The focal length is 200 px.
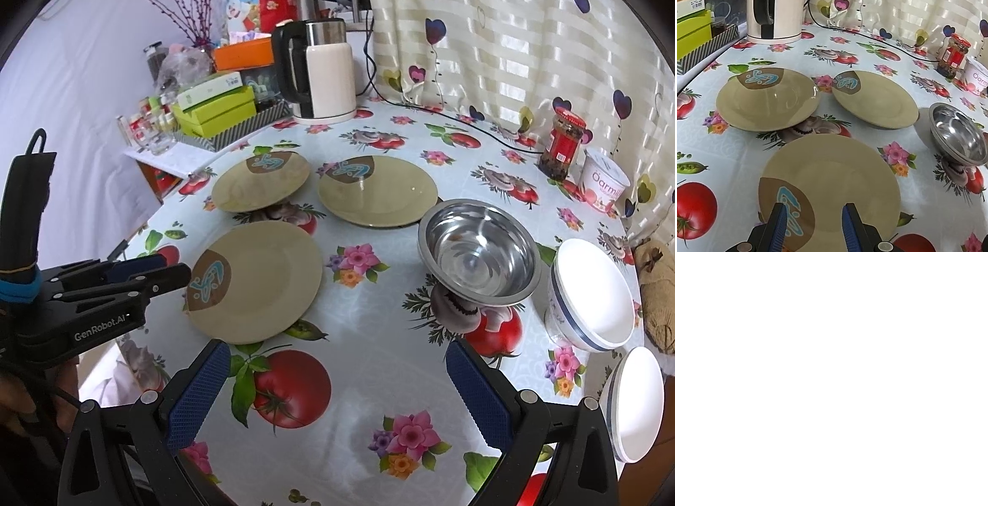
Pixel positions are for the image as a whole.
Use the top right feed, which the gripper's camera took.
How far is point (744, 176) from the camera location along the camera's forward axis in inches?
7.79

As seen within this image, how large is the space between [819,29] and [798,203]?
1.815 ft

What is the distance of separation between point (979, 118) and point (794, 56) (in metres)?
0.463

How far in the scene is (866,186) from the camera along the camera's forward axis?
212mm

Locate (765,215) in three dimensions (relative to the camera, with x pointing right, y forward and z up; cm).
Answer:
(-6.0, 16.0, -8.0)

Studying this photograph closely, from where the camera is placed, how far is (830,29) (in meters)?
0.593

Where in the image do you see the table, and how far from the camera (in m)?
(735, 151), 0.218 m

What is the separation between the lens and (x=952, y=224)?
0.654ft

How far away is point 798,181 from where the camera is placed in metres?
0.202

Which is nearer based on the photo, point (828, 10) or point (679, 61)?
point (679, 61)

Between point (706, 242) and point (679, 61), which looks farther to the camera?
point (679, 61)

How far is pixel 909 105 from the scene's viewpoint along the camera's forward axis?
327mm

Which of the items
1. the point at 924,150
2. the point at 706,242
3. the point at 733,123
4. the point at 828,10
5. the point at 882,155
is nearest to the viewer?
the point at 706,242

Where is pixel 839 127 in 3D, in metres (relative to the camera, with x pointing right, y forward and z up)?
(0.009, 0.276, -0.001)

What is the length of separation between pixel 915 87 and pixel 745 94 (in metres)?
0.341

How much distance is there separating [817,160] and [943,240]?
0.182m

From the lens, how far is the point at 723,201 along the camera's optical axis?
6.77 inches

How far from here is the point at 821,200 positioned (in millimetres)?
192
